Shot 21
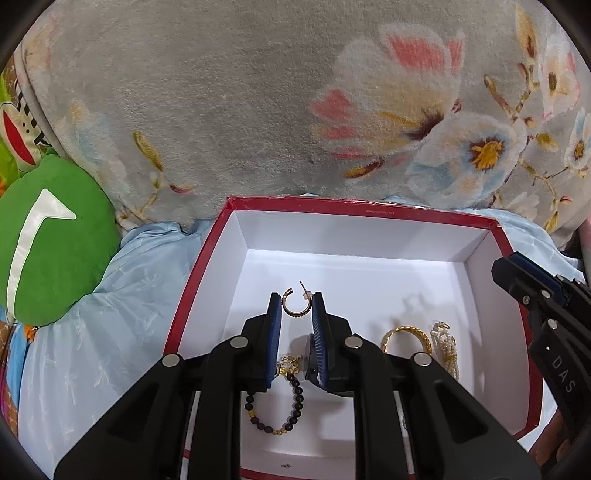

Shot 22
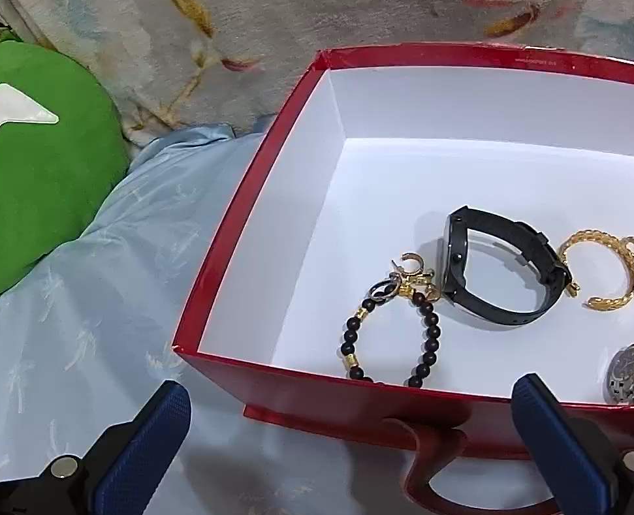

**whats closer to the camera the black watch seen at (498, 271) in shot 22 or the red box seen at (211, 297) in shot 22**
The red box is nearer.

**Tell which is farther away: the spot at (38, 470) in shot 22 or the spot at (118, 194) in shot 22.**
The spot at (118, 194) in shot 22 is more distant.

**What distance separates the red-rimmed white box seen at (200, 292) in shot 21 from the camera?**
187 millimetres, roughly.

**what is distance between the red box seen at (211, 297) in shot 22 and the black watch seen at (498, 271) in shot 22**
Just about 172 millimetres.

